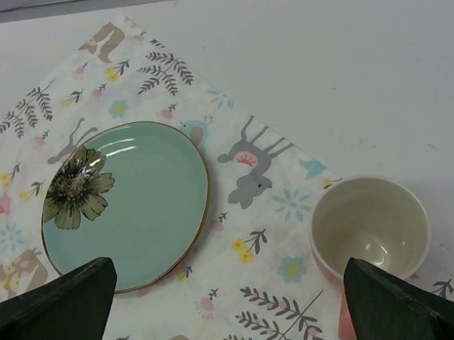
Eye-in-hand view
Input: Please say if the plate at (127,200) is on the left or right of the tool. Tell me briefly.
Output: Pretty sure it's left.
Input: Please say if the cream-lined mug is on the left or right of the tool. Tell me briefly.
Output: Pretty sure it's right.
Input: Would moving the gripper 10 cm in its pointing direction leave it still before the plate?
Output: Yes
Input: How far must you still advance to be level with the cream-lined mug? Tell me briefly.
Output: Looks like 13.0 cm.
